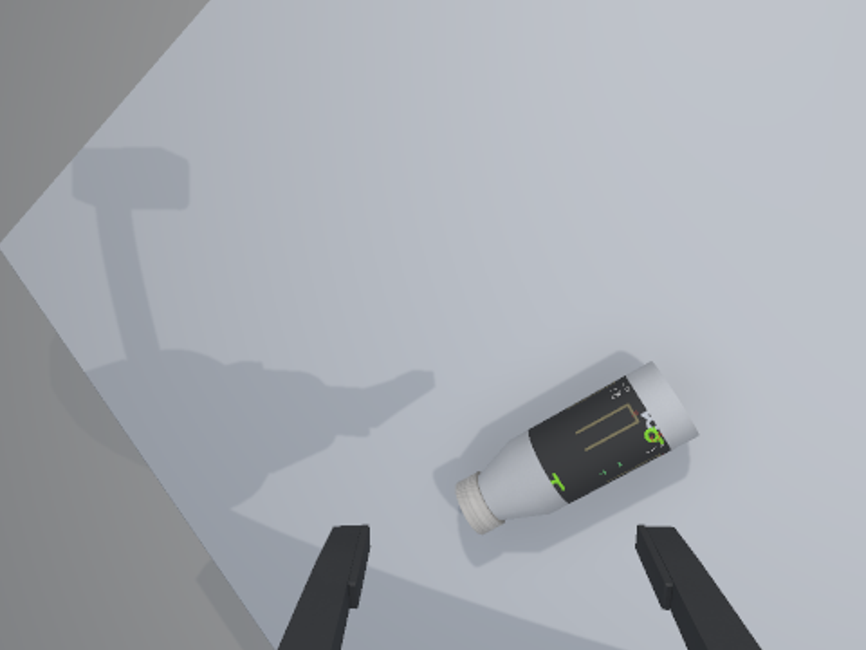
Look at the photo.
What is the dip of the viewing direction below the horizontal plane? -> 74°
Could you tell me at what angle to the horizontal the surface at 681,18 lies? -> 0°
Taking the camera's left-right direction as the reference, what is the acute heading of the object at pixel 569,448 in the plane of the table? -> 30°
